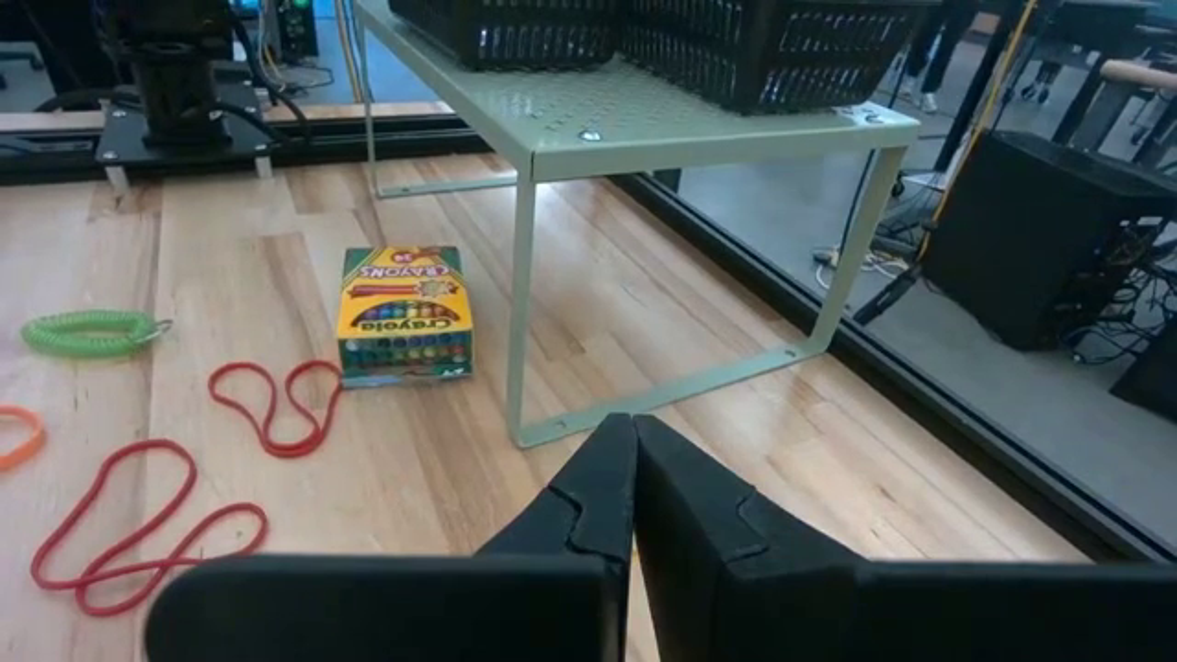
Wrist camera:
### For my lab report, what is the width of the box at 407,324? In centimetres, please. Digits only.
7.2

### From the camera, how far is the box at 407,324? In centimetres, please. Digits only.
33.3

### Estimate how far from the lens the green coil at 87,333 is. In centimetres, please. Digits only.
33.3

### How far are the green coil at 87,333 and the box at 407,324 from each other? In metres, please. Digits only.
0.181

